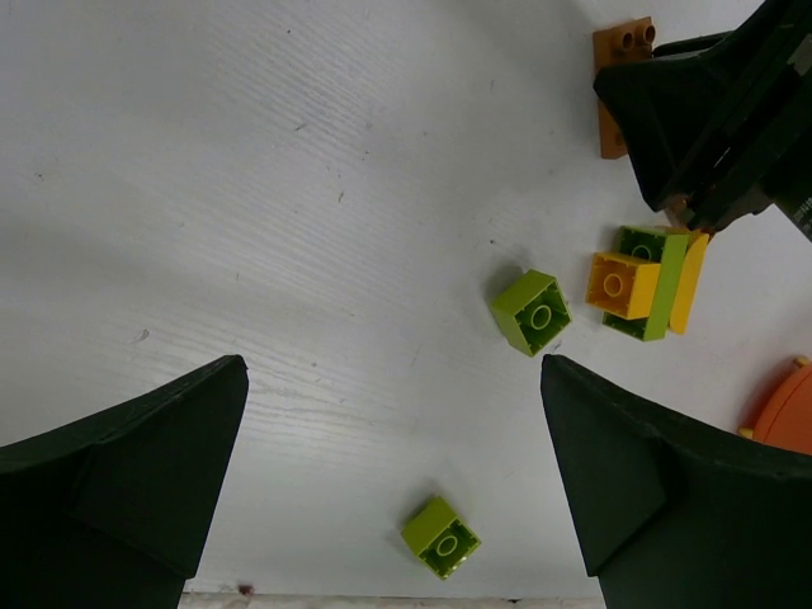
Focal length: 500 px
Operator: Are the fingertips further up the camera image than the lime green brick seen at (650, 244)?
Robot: no
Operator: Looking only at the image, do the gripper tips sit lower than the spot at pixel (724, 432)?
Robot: no
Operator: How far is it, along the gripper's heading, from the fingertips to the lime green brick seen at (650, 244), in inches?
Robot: 5
